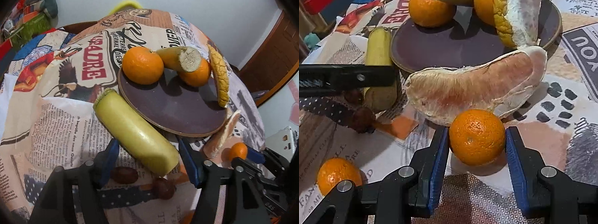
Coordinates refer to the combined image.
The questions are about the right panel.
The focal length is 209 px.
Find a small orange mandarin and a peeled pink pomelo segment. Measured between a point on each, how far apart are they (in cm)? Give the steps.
Small orange mandarin: pixel (478, 137), depth: about 11.0 cm
Peeled pink pomelo segment: pixel (478, 85), depth: about 14.4 cm
Offset across the image: about 2.8 cm
Depth offset = 14.4 - 11.0 = 3.4 cm
Straight-line distance = sqrt(offset across the image^2 + depth offset^2) = sqrt(2.8^2 + 3.4^2) = 4.4 cm
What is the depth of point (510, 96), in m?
0.143
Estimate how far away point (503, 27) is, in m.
0.160
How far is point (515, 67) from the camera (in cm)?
13.9
